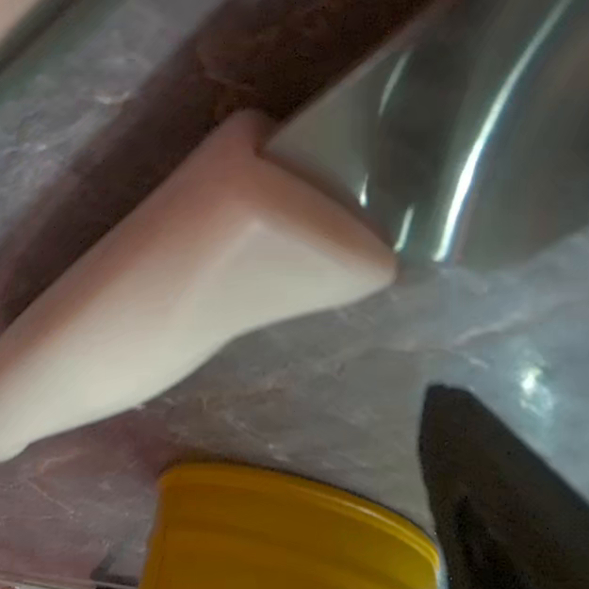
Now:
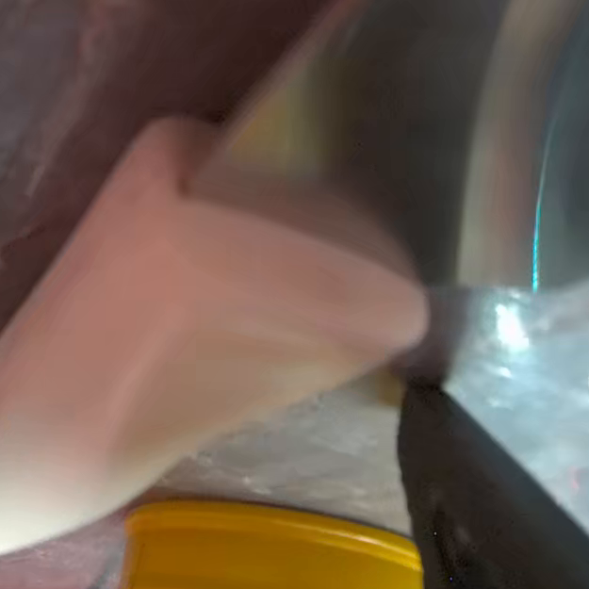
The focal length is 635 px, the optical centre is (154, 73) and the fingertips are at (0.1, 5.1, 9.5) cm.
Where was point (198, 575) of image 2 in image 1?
[221, 522]
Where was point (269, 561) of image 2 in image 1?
[282, 517]
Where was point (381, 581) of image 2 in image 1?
[375, 545]
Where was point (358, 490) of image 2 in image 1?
[361, 462]
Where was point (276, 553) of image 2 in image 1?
[288, 512]
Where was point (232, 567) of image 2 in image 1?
[250, 519]
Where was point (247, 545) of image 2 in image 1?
[264, 502]
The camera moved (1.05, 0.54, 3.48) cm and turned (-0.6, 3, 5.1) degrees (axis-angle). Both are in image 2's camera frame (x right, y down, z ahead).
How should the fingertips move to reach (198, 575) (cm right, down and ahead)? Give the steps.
Same point in image 1: (221, 522)
Lens distortion: small
Corrected for the turn = (221, 522) rotated by (0.6, -3, -5.1) degrees = (226, 503)
Shift in y = 503 - 575 = -72 px
Pixels from centre = 503 - 73 = 430 px
Depth = (focal length * move down - pixels from centre * move ahead) / shift = (635 * 0.54 - 430 * 3.48) / (-72) = (342.9 - 1496.4) / (-72) = -1153.5 / (-72) = 16.0 cm
Right of the camera ~ 1.1 cm
Down from the camera ~ 11.8 cm
From the fingertips = (right, down, depth) - fingertips = (1.1, 11.8, 16.0) - (0.1, 5.1, 9.5) = (1.0, 6.7, 6.5) cm
Between the fingers? no
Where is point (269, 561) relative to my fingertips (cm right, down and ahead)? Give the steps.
Same point in image 1: (282, 517)
Lens distortion: small
Corrected for the turn = (282, 517) rotated by (0.6, -3, -5.1) degrees = (285, 491)
Shift in y = 491 - 561 = -70 px
Pixels from centre = 491 - 73 = 418 px
Depth = (focal length * move down - pixels from centre * move ahead) / shift = (635 * 0.54 - 418 * 3.48) / (-70) = (342.9 - 1454.64) / (-70) = -1111.74 / (-70) = 15.9 cm
Right of the camera ~ 2.9 cm
Down from the camera ~ 11.4 cm
From the fingertips = (right, down, depth) - fingertips = (2.9, 11.4, 15.9) - (0.1, 5.1, 9.5) = (2.8, 6.3, 6.4) cm
Between the fingers? no
